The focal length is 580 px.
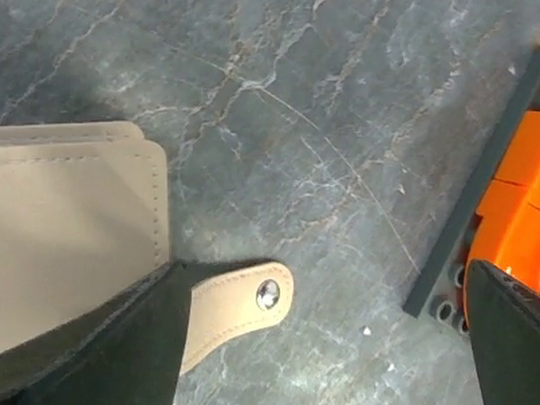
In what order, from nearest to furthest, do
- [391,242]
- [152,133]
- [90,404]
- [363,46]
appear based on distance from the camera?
[90,404]
[152,133]
[363,46]
[391,242]

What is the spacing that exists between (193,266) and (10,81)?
73 mm

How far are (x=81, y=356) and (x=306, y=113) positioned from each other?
4.74 inches

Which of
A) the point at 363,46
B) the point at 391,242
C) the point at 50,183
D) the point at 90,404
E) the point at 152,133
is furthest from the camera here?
the point at 391,242

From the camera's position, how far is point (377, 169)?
210 millimetres

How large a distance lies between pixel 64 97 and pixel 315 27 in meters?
0.079

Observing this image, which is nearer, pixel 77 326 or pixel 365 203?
pixel 77 326

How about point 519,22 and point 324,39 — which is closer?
point 324,39

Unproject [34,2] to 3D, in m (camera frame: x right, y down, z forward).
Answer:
(-0.058, -0.049, 0.149)

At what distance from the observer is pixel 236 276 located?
7.44 inches

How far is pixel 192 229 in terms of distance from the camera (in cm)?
18.2

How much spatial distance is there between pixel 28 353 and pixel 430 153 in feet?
0.547

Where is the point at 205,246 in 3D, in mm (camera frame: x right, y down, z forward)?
(-20, 14, 185)

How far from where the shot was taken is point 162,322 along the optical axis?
12.7 centimetres

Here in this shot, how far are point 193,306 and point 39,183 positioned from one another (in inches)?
2.62

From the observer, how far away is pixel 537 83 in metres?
0.227

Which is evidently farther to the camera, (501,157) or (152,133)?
(501,157)

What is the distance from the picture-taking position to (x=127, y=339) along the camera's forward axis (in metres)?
0.106

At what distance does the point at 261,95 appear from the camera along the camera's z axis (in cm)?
18.3

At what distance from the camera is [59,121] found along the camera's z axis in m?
0.158

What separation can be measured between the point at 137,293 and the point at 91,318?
0.048 feet

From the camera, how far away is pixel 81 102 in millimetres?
159

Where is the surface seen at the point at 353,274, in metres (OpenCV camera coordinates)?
(0.031, 0.027, 0.215)
